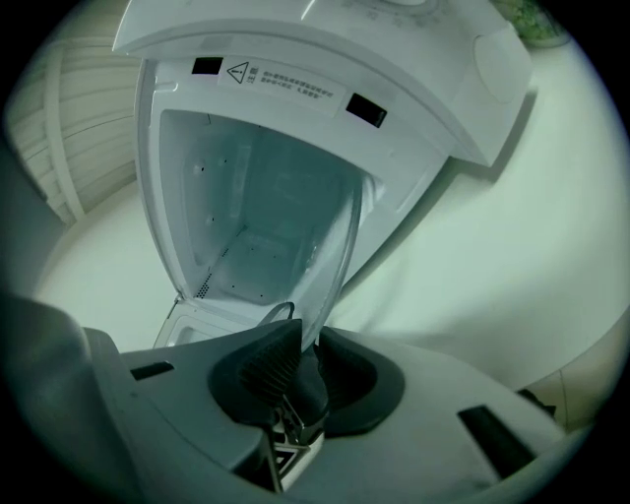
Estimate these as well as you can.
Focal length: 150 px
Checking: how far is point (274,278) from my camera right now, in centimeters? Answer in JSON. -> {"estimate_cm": 34.6}
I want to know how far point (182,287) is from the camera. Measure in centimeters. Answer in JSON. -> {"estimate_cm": 20.4}
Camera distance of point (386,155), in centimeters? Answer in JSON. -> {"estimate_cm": 7.4}
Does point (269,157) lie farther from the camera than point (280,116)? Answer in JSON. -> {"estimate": true}
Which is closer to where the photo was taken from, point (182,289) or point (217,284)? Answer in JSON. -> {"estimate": "point (182,289)"}
